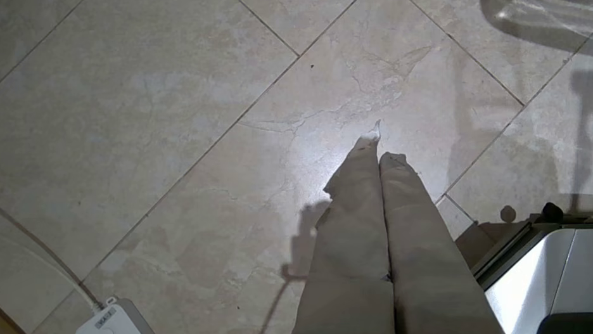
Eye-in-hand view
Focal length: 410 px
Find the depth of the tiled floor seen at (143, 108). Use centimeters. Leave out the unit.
74.6
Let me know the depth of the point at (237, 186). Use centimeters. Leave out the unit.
71.9
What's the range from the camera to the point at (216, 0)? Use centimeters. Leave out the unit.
74.4
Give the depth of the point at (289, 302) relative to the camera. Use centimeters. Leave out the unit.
69.9
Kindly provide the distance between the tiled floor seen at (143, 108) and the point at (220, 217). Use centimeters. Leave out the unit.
23.0
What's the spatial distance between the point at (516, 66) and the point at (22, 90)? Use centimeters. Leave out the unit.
85.6
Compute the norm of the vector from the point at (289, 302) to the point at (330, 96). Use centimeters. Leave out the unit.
35.9
